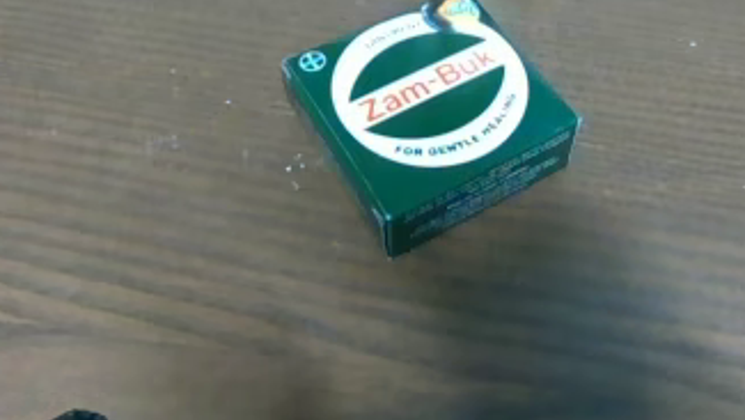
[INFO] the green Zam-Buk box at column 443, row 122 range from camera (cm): 21
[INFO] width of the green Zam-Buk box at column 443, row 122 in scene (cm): 6
